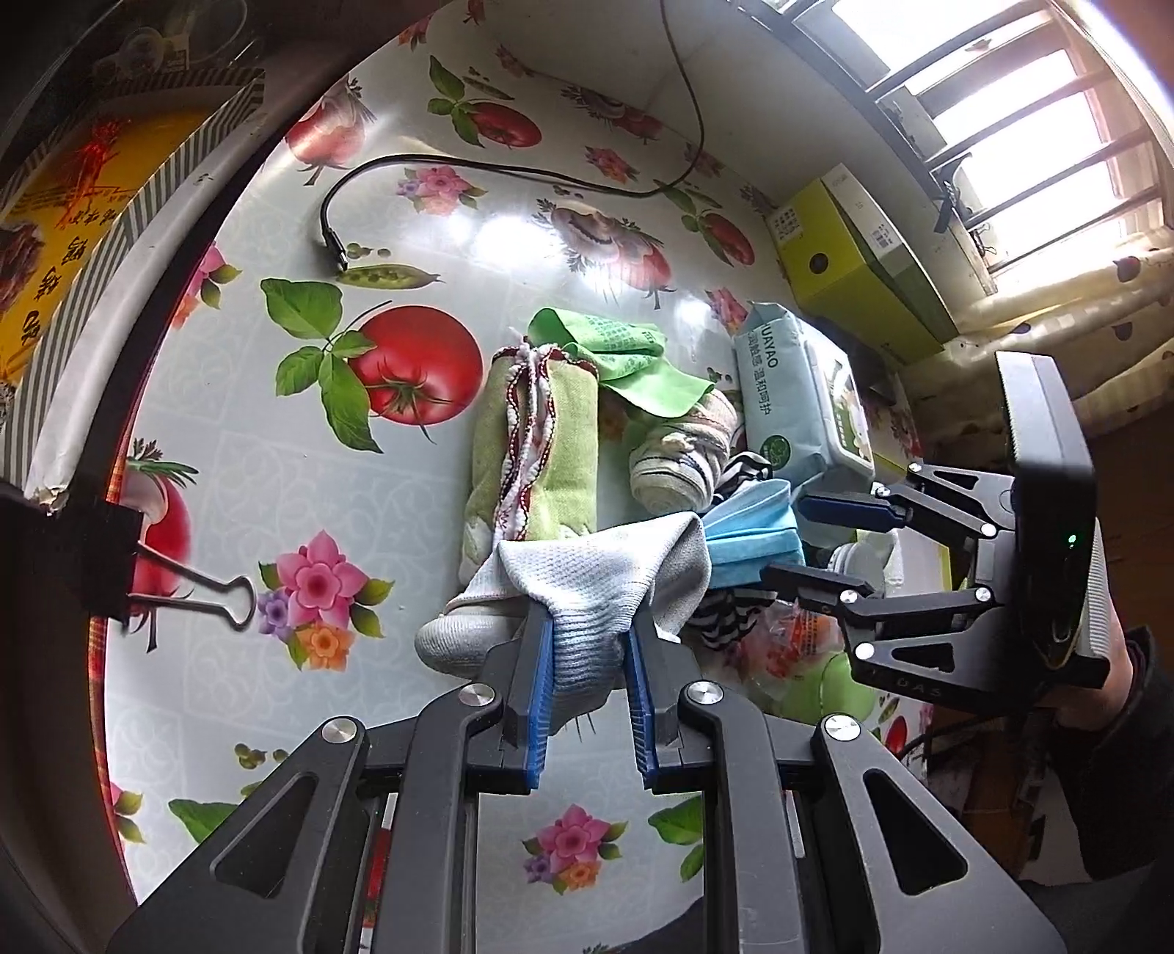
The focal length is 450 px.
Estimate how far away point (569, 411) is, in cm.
20.3
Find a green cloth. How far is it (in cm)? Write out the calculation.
Pixel: (629, 359)
Edge pixels: (549, 308), (699, 398)
Span in pixels = √((699 - 549)² + (398 - 308)²) = 175 px
True span ≈ 9.5 cm
Depth = focal length · true span / span in pixels = 450 · 9.5 / 175 = 24.4 cm
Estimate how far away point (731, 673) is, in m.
0.256
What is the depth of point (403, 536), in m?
0.186
